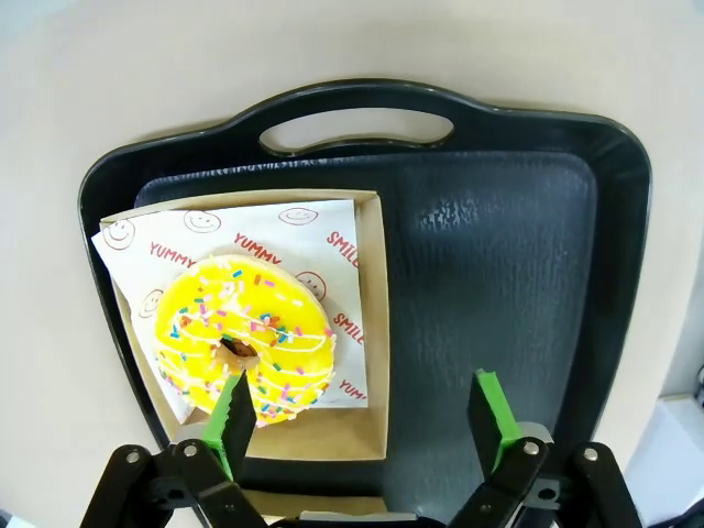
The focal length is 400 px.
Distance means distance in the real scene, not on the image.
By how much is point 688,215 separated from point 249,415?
10.31 inches

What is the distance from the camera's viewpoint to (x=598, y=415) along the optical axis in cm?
20.5

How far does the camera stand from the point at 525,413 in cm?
23.6

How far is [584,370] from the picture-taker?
0.213m

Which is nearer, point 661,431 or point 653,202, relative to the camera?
point 653,202

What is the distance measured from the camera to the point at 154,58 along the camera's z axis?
16.4 cm

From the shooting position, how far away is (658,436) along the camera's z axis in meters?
1.281

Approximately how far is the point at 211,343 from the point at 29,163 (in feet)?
0.570

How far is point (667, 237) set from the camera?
191mm

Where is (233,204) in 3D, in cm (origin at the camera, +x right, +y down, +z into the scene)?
(-4.8, -2.7, 14.7)

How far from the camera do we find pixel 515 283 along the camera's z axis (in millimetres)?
202

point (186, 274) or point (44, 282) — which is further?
point (44, 282)

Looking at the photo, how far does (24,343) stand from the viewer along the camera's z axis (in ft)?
0.760

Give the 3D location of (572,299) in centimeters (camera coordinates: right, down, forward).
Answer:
(12.2, 1.5, 20.4)

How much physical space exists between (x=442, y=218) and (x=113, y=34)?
0.201 metres

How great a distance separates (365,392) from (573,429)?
0.497ft

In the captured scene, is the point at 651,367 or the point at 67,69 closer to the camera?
the point at 67,69

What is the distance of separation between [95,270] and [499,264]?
212mm

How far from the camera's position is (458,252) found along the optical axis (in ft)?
0.644

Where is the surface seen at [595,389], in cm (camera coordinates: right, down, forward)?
(14.5, 7.1, 20.7)

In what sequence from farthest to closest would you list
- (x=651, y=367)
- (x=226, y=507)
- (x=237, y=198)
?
(x=651, y=367), (x=237, y=198), (x=226, y=507)

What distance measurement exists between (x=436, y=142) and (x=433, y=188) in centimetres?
2.2

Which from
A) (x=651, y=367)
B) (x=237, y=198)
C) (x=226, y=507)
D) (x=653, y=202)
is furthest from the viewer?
(x=651, y=367)
